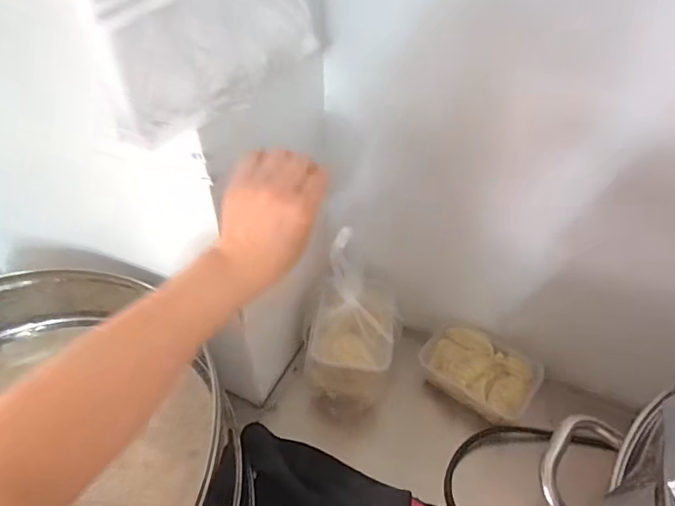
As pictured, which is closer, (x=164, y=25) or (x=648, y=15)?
(x=164, y=25)

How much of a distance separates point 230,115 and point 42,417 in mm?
411

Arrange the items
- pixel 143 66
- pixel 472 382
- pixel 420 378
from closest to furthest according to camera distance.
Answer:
pixel 143 66
pixel 472 382
pixel 420 378

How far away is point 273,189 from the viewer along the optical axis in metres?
0.377

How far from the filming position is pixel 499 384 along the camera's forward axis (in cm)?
71.9

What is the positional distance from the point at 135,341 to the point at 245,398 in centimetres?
43.5

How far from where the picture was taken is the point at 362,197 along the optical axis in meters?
0.684

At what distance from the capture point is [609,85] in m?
0.582

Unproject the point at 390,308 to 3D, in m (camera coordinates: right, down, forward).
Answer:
(0.083, 0.087, 0.734)

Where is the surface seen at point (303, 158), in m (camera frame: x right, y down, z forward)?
(-0.029, -0.081, 0.405)

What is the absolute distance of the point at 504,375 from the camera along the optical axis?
2.373ft

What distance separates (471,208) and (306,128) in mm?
264

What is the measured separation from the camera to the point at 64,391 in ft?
0.928

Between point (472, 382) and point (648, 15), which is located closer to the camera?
point (648, 15)

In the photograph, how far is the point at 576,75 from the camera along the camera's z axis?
59.3 centimetres

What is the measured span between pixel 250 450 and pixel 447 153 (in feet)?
1.666

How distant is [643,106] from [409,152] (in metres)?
0.288

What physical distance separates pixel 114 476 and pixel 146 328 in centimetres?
29.2

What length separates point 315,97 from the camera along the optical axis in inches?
25.18

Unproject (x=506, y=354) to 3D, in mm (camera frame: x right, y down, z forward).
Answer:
(265, 159, 739)

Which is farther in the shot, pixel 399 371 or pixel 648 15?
pixel 399 371

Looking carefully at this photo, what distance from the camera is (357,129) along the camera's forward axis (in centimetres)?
65.3

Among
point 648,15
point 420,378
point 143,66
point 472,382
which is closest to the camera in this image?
point 143,66
